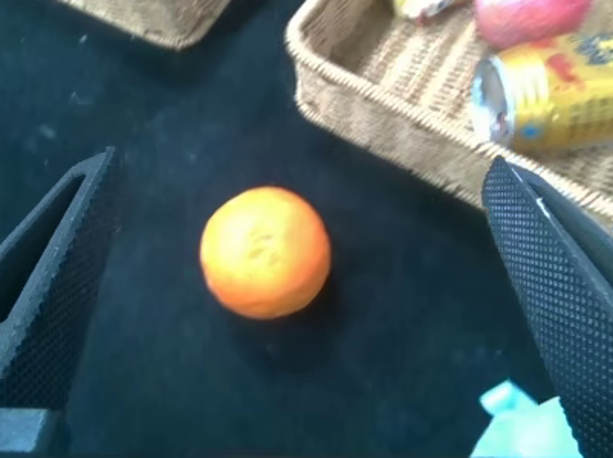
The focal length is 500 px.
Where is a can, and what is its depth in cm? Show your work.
Location: (572, 90)
Edges: (574, 34), (591, 144)
Size in pixels = sqrt((591 - 574)^2 + (144 - 34)^2) = 111 px
Actual size ≈ 6.1 cm
Depth = focal length * actual size / size in pixels = 500 * 6.1 / 111 = 27.5 cm
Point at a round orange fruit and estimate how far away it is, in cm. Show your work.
Location: (263, 237)
Edges: (244, 191), (285, 313)
Size in pixels = sqrt((285 - 244)^2 + (313 - 191)^2) = 129 px
Actual size ≈ 6.8 cm
Depth = focal length * actual size / size in pixels = 500 * 6.8 / 129 = 26.4 cm
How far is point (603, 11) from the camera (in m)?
0.343
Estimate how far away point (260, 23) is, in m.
0.392
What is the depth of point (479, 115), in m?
0.318
